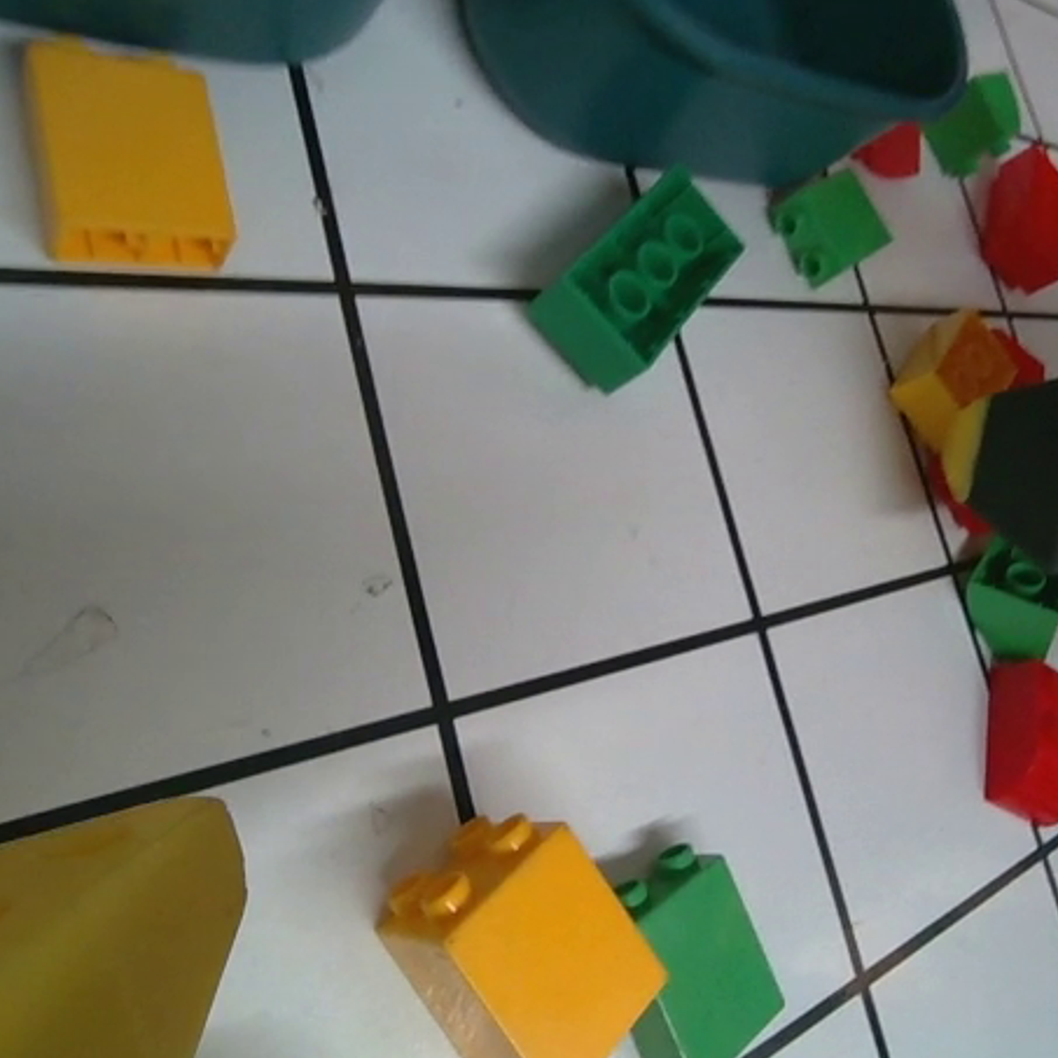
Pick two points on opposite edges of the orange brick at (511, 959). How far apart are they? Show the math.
Physical size ≈ 4.1 cm
Edges: (433, 1012), (613, 891)
Size in the image = √((613 - 433)² + (1012 - 891)²) = 217 px
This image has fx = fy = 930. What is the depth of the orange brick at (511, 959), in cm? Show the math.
Depth = focal length · physical size / size in the image = 930 · 4.1 / 217 = 17.6 cm
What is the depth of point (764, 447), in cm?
28.6
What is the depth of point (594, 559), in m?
0.235
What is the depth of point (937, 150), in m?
0.402
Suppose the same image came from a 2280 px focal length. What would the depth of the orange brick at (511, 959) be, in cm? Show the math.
Depth = focal length · physical size / size in the image = 2280 · 4.1 / 217 = 43.1 cm
